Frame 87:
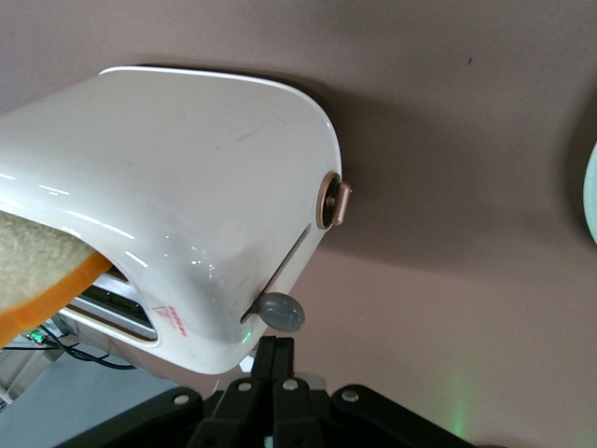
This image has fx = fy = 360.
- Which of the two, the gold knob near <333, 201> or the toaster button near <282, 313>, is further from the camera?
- The gold knob
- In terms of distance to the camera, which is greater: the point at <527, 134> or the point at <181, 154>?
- The point at <527, 134>
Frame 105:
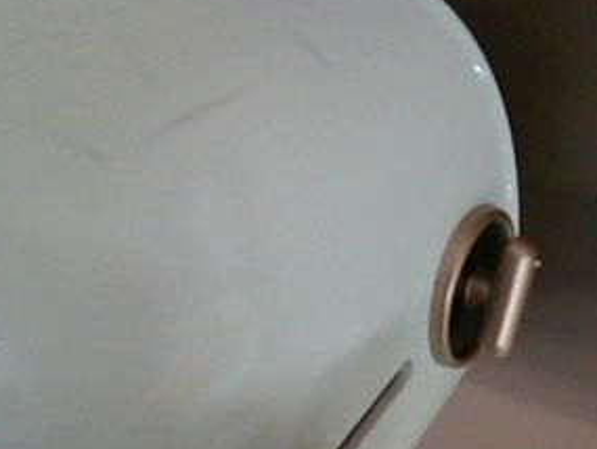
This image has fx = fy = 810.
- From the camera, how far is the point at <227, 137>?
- 14.5 cm
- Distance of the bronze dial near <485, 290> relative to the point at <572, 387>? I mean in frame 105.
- 9.0 cm
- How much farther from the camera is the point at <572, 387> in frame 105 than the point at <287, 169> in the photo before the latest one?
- 5.2 cm
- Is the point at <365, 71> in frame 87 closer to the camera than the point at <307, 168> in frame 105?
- No
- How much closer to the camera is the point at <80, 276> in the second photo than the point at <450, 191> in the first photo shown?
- 12.5 cm
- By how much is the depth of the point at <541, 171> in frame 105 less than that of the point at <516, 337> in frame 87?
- 9.7 cm
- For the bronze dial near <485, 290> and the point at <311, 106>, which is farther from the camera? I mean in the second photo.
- The bronze dial near <485, 290>
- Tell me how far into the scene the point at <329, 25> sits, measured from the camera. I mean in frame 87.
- 21.7 cm
